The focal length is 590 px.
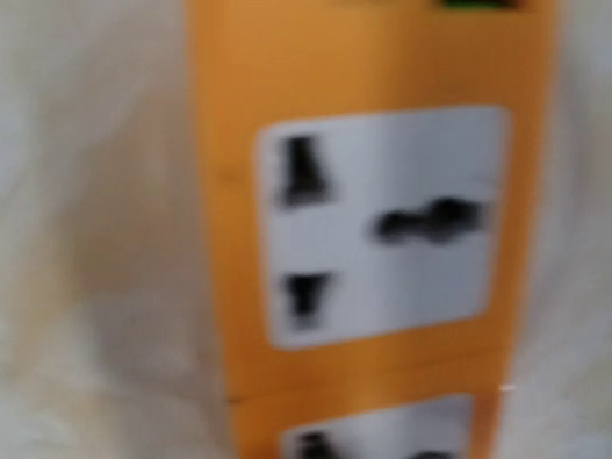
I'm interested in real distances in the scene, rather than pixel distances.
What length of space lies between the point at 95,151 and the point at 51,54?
0.059ft

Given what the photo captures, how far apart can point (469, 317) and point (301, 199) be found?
0.115ft

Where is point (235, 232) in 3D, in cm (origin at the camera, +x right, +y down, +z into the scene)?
(-0.9, 0.0, 7.7)

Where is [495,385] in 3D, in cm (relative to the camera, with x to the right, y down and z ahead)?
(3.3, 2.7, 9.9)

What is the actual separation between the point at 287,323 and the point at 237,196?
0.068ft

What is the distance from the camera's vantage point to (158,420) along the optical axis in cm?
12.4

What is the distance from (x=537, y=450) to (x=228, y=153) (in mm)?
139

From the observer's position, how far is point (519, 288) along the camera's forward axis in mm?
91

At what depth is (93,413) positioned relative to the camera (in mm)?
119

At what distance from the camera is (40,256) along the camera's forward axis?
10.3 cm

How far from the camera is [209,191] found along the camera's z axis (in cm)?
7.4

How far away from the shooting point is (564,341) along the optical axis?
144 mm

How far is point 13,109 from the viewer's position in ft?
0.301

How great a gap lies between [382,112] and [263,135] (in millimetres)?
16

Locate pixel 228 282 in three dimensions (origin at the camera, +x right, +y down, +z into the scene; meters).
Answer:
(-0.010, 0.007, 0.079)

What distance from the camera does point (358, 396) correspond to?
0.092 m

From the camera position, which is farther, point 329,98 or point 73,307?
point 73,307

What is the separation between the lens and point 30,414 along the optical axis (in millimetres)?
116

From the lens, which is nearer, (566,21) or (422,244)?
(422,244)

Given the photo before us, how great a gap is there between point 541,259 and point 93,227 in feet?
0.318
